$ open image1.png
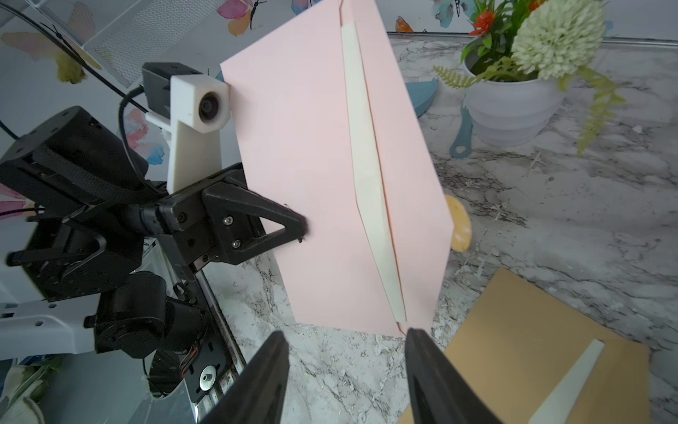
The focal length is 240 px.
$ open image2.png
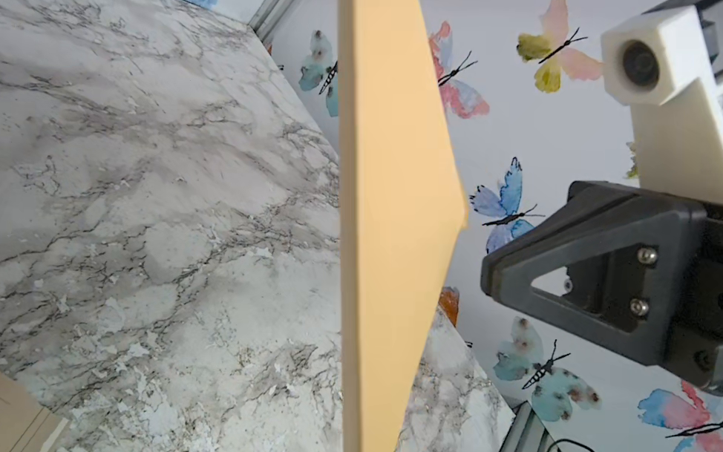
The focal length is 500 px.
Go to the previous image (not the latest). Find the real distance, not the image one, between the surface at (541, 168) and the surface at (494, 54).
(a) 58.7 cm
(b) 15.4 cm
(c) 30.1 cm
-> (b)
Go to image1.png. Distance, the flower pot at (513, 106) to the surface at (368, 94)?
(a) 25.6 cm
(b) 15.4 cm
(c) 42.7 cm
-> (a)
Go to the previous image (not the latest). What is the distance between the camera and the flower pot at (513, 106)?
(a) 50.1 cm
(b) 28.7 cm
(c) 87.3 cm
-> (b)
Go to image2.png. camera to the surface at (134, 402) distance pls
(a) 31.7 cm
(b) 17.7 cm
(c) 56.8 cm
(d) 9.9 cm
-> (a)
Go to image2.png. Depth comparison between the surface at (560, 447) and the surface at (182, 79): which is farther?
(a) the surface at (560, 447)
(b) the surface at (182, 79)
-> (a)
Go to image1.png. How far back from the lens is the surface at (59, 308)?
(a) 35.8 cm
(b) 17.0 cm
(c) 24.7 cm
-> (c)
